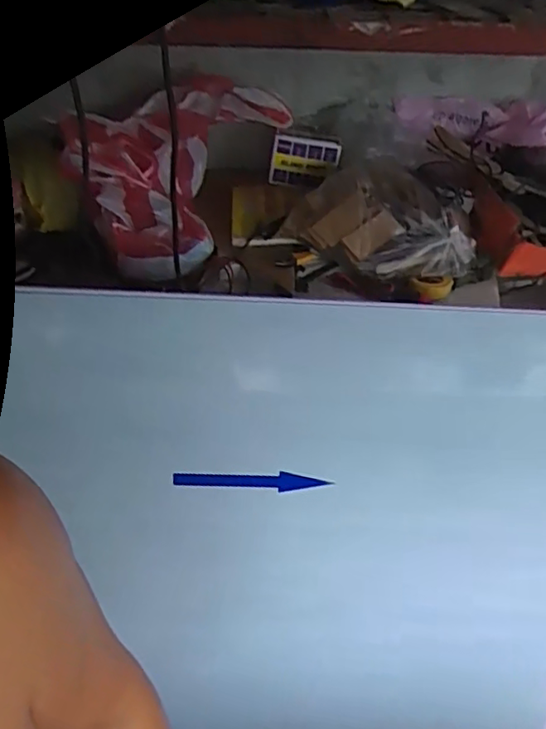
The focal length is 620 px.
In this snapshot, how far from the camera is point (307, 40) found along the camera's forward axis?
2.086 ft

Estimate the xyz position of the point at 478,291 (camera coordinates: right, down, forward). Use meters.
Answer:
(0.295, -0.105, 0.887)

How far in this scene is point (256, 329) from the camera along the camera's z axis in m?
0.739

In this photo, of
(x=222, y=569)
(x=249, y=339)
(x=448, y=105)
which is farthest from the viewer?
(x=448, y=105)

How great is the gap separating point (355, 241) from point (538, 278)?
26.6 cm

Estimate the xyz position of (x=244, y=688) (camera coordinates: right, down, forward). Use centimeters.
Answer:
(-5.1, 57.0, 108.1)

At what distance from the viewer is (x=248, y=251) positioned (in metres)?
0.896

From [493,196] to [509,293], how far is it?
0.467ft

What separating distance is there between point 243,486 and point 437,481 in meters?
0.287

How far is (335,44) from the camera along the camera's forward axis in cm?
61.4

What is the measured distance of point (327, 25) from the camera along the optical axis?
0.599 meters

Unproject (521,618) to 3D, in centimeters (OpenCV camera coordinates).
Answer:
(42.1, 42.9, 103.8)

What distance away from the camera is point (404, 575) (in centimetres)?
98.9

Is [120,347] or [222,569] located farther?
[222,569]

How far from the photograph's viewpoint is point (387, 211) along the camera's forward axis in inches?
34.39

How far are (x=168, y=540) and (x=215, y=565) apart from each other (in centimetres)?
8.5

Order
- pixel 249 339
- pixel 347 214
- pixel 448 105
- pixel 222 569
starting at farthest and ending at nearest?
pixel 448 105, pixel 222 569, pixel 347 214, pixel 249 339

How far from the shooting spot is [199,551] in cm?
92.2

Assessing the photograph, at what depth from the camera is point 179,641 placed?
0.965 meters

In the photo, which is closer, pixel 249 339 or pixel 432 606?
pixel 249 339

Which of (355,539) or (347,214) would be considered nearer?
(347,214)

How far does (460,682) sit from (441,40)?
3.445 ft

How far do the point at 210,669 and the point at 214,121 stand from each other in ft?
3.019
